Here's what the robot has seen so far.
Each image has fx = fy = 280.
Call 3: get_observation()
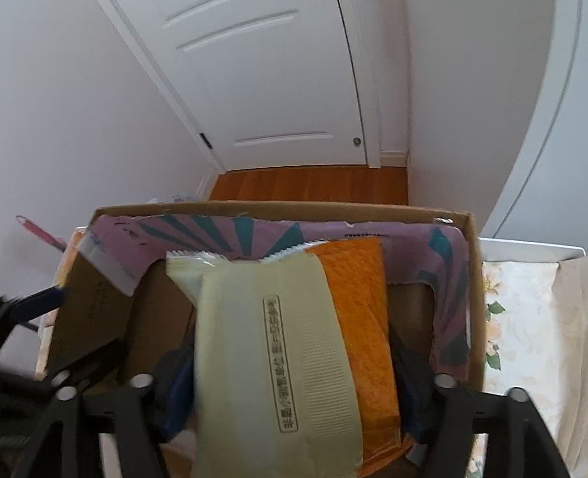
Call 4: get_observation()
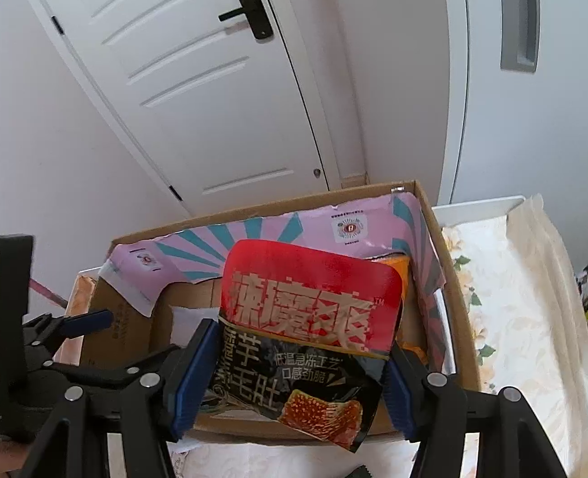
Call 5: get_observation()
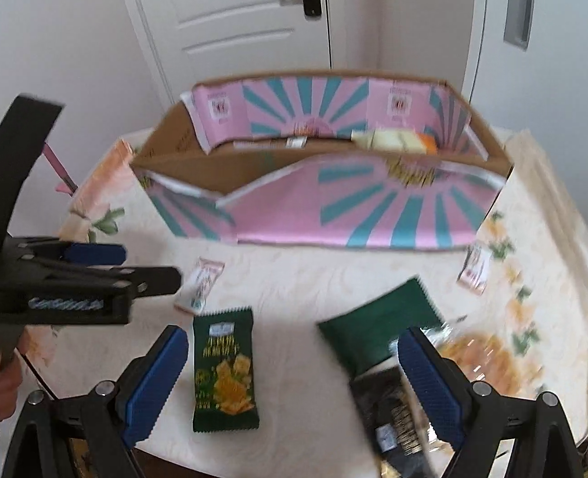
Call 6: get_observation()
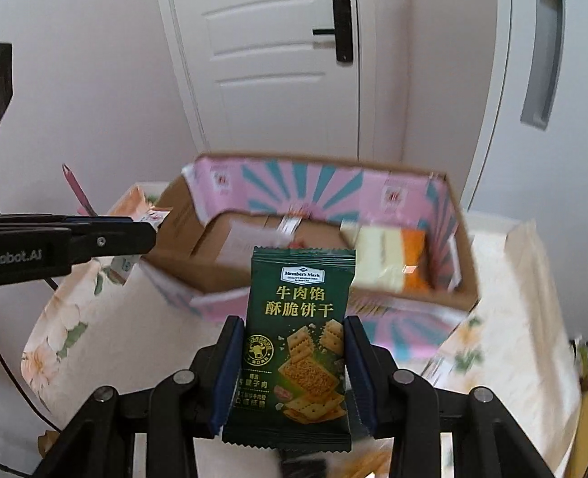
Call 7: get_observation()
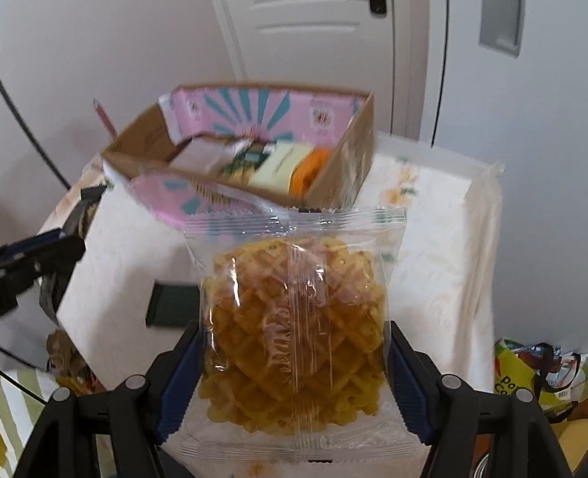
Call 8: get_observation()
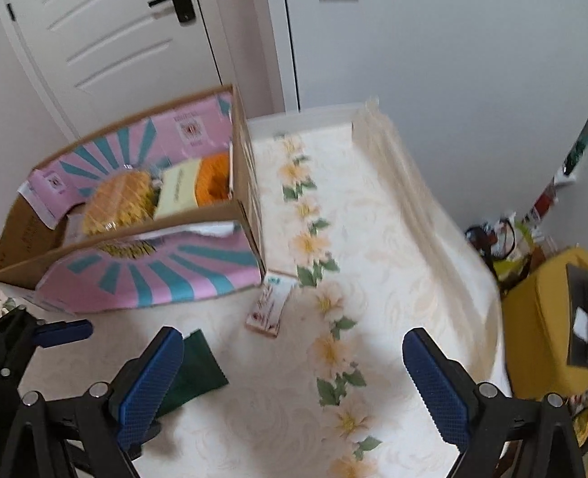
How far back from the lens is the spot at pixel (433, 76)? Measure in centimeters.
31.3cm
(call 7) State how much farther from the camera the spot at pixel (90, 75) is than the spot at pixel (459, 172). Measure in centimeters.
36.3cm
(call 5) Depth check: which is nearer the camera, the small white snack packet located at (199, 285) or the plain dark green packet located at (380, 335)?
The plain dark green packet
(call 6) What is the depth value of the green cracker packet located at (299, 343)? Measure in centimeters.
10.8cm
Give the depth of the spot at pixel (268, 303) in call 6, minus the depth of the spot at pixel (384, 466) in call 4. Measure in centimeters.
-4.3cm
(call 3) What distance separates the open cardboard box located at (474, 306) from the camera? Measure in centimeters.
10.6cm
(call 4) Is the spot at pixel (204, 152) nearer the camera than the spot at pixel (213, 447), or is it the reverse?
The spot at pixel (213, 447)
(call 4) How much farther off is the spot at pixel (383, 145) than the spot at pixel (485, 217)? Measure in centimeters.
36.9cm
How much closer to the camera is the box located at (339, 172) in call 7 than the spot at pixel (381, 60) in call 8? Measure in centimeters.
6.9cm
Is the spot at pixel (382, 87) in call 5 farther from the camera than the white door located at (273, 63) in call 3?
No
